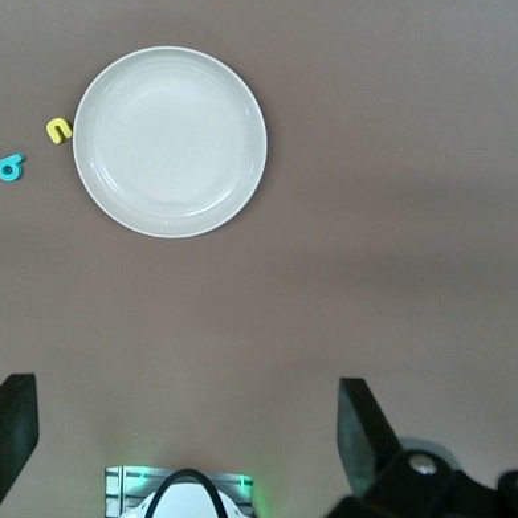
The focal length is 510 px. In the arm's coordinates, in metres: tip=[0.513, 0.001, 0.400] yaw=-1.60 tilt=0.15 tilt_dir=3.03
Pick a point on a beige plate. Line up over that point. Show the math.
Beige plate: pixel (170, 141)
Going straight down, the gripper lands at: (216, 158)
Gap right in the picture ≈ -0.049 m
Gap up in the picture ≈ 0.020 m
Picture right, in the arm's axes = (cos(yaw), sin(yaw)) = (cos(-1.60), sin(-1.60)) = (-0.029, -1.000)
Picture up, in the arm's axes = (-sin(yaw), cos(yaw)) = (1.000, -0.029)
Move = gap right × picture right + gap up × picture up = -0.049 × (-0.029, -1.000) + 0.020 × (1.000, -0.029) = (0.021, 0.048) m
New position = tip + move = (0.513, 0.001) + (0.021, 0.048) = (0.534, 0.049) m
Length of the move = √(0.021² + 0.048²) = 0.052 m
Lined up to begin with (within 0.02 m)? 0.052 ≥ 0.02, so no
